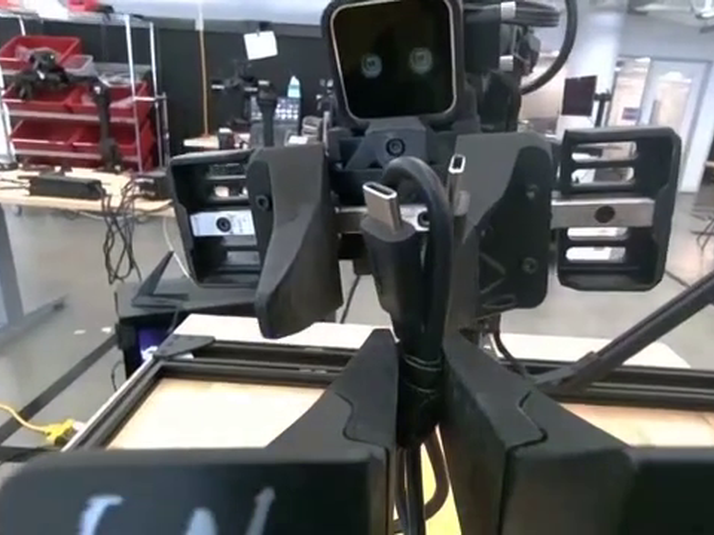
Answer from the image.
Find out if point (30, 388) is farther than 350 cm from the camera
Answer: no
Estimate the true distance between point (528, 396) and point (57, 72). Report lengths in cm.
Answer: 288.8 cm
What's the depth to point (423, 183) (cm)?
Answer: 9.6 cm
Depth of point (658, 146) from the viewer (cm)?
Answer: 15.6 cm
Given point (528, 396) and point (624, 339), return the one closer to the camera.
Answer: point (528, 396)
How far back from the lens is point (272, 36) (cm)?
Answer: 431.3 cm
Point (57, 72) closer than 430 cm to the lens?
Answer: yes
